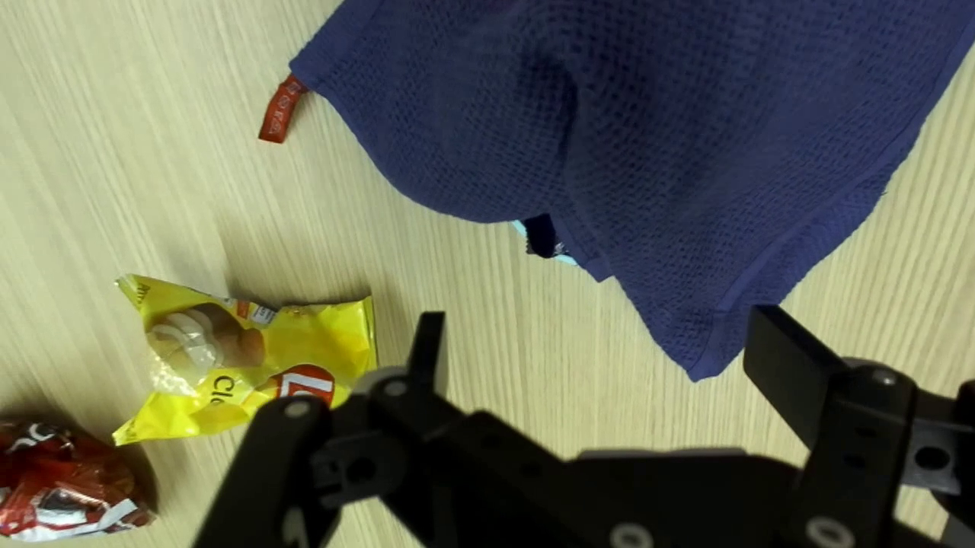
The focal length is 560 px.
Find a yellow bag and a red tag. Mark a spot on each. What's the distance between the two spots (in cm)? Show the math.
Yellow bag: at (241, 352), depth: about 30.9 cm
Red tag: at (282, 103), depth: about 29.0 cm
Difference across the image: about 13.5 cm
Depth difference = 30.9 - 29.0 = 1.9 cm
Total distance = sqrt(difference across the image^2 + depth difference^2) = sqrt(13.5^2 + 1.9^2) = 13.6 cm
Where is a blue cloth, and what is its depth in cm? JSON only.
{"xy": [695, 124], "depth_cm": 18.2}
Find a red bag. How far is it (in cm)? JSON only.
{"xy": [69, 492], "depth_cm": 39.0}
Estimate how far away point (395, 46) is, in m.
0.253
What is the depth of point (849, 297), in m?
0.311
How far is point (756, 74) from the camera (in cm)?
17.9
